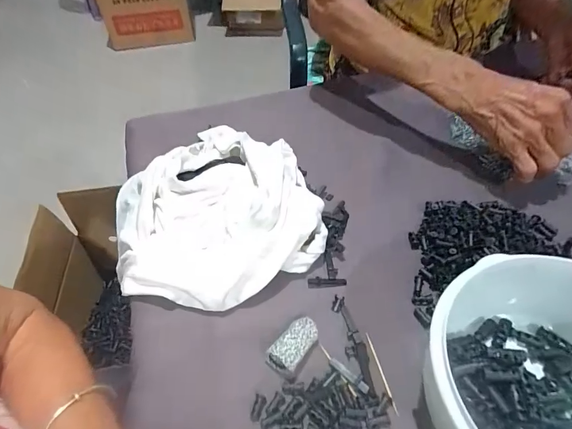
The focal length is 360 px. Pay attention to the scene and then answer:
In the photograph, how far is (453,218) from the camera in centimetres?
35.6

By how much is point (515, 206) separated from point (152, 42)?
5.996ft

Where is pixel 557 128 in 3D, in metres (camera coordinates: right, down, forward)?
(0.253, -0.080, 0.344)

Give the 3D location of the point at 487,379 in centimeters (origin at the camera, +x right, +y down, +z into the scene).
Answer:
(14.3, 11.7, 25.7)

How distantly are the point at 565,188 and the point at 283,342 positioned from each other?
34.2cm

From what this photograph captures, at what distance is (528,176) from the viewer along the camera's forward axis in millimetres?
365

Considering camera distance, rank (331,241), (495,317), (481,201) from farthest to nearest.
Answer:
(481,201) > (331,241) > (495,317)

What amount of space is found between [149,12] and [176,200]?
5.287 ft

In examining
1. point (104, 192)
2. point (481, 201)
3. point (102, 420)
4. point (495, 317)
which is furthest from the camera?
point (104, 192)

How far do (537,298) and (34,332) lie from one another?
1.272 feet

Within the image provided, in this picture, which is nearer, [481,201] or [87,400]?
[87,400]

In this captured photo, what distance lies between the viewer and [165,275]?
31.6 centimetres

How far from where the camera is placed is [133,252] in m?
0.342

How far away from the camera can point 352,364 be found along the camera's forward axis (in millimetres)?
284

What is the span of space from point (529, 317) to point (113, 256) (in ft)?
2.599

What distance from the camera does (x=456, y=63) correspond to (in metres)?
0.379

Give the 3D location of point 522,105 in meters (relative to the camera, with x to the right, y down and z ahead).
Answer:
(0.225, -0.103, 0.352)

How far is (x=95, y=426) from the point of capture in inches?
9.17

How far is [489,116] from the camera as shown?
0.362m

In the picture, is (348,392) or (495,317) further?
(495,317)

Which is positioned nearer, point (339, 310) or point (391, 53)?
point (339, 310)

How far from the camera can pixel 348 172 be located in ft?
1.421

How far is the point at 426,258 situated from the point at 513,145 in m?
0.139
